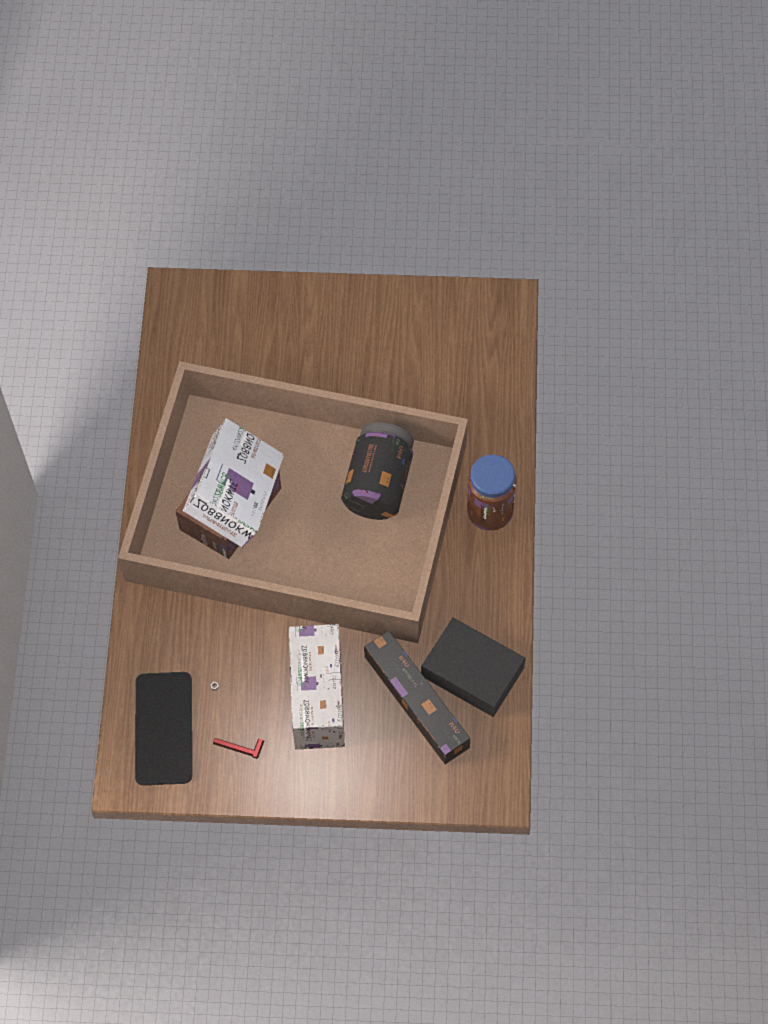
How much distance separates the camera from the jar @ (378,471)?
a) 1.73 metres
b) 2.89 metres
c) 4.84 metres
b)
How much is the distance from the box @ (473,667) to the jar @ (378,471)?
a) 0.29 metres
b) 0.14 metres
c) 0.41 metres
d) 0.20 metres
a)
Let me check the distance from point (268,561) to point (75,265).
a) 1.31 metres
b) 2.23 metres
a)
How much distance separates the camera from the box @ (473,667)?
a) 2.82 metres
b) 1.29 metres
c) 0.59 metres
a)
